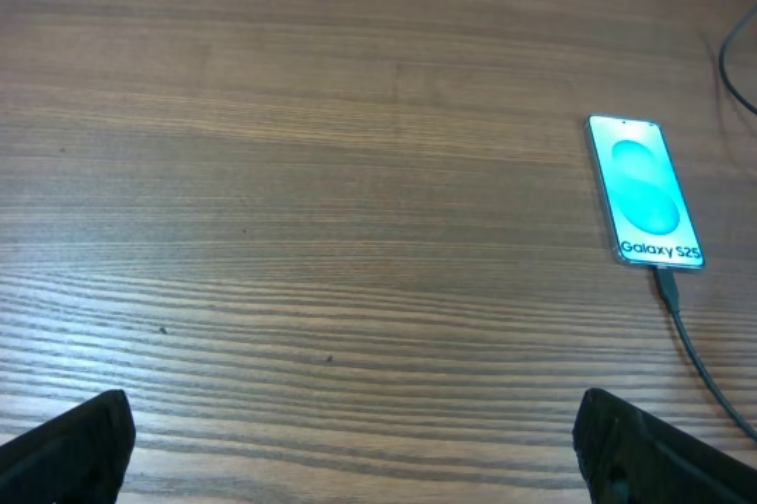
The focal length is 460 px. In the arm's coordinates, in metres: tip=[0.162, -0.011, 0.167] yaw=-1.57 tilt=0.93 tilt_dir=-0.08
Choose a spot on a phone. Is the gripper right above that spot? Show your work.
Phone: pixel (653, 231)
Going straight down, the gripper lands at: (316, 456)
Gap right in the image ≈ 0.256 m
Gap up in the image ≈ 0.166 m
Image right, in the arm's axes = (cos(yaw), sin(yaw)) = (cos(-1.57), sin(-1.57)) = (0.001, -1.000)
Image up, in the arm's axes = (-sin(yaw), cos(yaw)) = (1.000, 0.001)
Move = gap right × image right + gap up × image up = 0.256 × (0.001, -1.000) + 0.166 × (1.000, 0.001) = (0.166, -0.256) m
Target = tip + move = (0.162, -0.011) + (0.166, -0.256) = (0.328, -0.267) m
Length of the move = √(0.166² + (-0.256)²) = 0.305 m
Lined up (within 0.02 m)? 0.305 ≥ 0.02, so no
